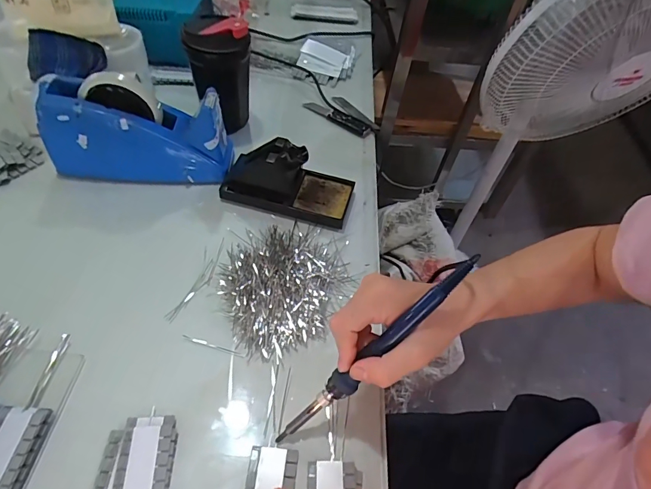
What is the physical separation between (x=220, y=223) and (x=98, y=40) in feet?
1.069

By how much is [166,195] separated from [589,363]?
1438mm

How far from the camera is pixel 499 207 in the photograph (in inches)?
65.74

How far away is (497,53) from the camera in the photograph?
2.094ft

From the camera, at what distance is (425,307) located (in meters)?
0.306

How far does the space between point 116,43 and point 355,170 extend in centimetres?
38.2

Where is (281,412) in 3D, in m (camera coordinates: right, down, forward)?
(-0.040, 0.150, 0.368)

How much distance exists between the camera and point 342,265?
476 mm

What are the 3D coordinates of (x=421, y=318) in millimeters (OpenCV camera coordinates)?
(72, 56, 308)

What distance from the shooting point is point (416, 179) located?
1532mm

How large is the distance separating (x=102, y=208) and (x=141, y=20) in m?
0.347

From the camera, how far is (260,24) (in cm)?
79.2

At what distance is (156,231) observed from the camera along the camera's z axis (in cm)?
48.6

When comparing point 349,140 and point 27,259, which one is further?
point 349,140

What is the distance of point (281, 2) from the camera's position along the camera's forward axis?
863 millimetres

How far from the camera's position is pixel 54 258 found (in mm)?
465

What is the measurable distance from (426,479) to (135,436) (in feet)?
1.191

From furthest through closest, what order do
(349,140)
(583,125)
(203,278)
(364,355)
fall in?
(583,125)
(349,140)
(203,278)
(364,355)

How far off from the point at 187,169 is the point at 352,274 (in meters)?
0.248

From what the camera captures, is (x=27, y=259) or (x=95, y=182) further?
(x=95, y=182)

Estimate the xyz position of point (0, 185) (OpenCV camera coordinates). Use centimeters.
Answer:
(-39.4, -7.2, 49.9)

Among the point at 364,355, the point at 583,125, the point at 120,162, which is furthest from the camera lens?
the point at 583,125
